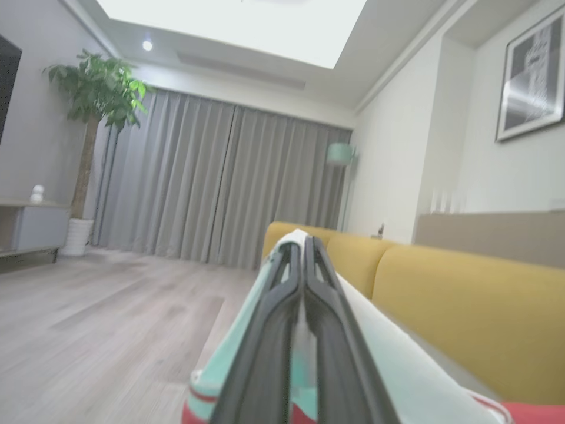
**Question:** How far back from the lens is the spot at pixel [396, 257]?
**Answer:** 1.45 m

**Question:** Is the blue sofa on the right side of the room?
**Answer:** The sofa is on the right, but it is yellow, not blue.

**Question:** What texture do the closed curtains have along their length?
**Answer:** Vertical folds

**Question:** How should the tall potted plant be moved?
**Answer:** Hold it by the pot and keep it upright

